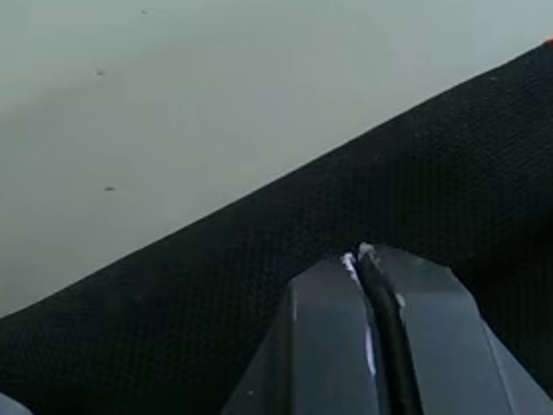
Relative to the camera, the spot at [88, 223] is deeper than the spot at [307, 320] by 64 mm.
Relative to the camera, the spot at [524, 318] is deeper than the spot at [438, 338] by 38 mm.
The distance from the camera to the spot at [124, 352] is 104 mm.
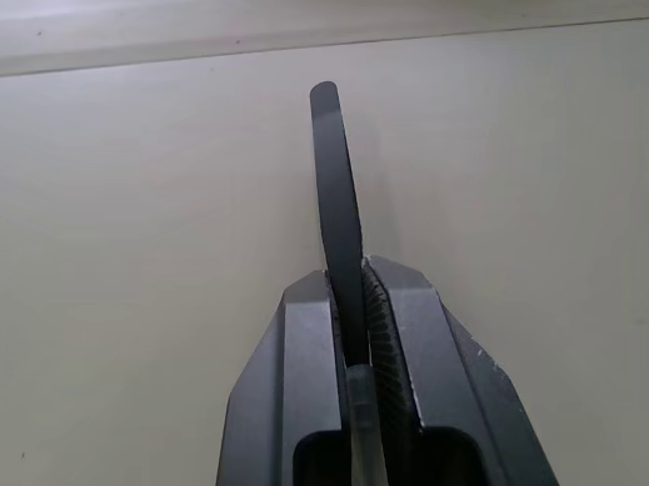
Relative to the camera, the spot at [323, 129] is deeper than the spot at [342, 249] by 26 mm.
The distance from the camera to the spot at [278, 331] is 74 mm.
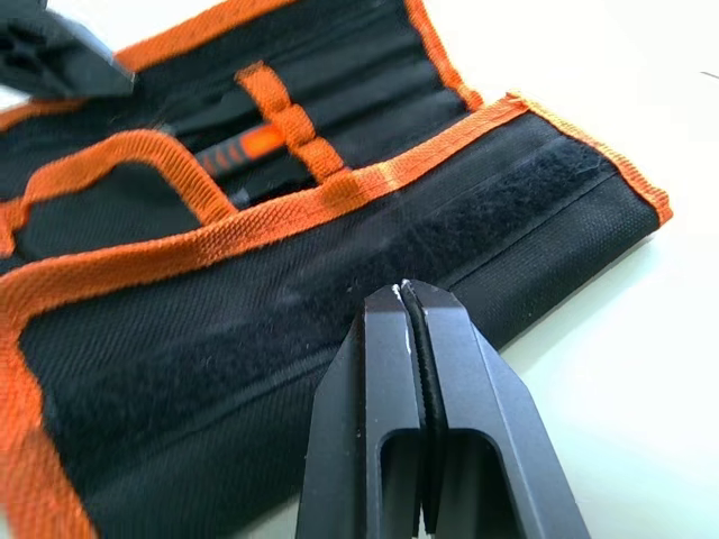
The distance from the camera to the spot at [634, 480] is 88 mm.
